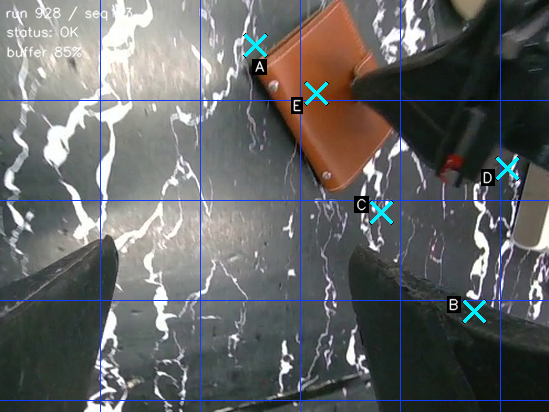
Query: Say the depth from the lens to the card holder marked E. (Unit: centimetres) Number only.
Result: 28.0
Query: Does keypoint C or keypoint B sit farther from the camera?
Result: keypoint C
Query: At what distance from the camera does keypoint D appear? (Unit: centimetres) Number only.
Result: 42.6
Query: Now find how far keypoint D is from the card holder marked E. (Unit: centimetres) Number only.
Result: 24.4
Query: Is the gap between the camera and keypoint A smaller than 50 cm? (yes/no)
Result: yes
